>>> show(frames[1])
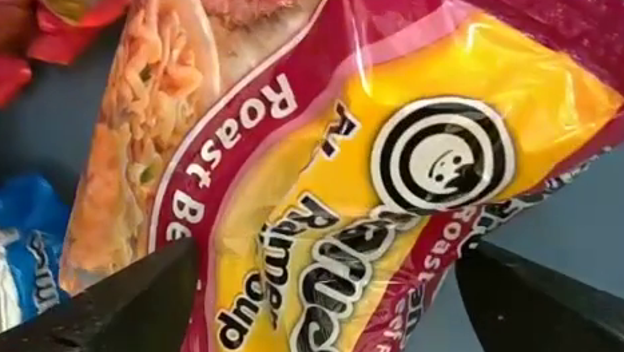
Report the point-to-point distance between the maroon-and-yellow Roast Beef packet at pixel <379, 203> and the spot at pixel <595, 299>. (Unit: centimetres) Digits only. 3.9
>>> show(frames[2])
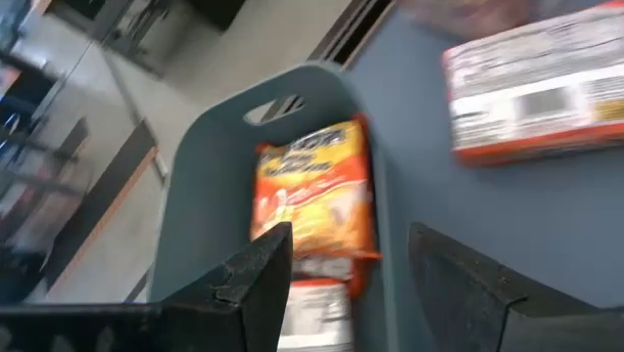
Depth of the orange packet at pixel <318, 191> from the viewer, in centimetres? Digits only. 26.3
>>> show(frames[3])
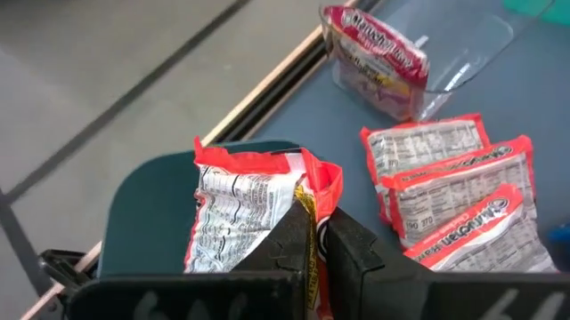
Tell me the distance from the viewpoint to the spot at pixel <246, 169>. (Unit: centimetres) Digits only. 12.7
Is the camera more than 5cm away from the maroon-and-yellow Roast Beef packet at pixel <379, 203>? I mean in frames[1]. yes
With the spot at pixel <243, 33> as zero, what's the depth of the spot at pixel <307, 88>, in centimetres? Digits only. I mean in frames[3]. -117.5
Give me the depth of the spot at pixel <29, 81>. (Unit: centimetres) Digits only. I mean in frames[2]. 391.0
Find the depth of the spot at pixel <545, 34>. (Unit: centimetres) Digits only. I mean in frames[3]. 37.6
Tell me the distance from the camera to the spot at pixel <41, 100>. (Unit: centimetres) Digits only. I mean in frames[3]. 160.5
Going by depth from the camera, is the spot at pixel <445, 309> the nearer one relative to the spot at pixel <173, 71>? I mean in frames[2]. yes
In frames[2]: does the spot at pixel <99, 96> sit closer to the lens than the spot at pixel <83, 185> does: no
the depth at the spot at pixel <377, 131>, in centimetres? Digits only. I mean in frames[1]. 7.5
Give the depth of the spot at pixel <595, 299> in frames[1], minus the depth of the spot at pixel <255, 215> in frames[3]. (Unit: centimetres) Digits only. -4.2
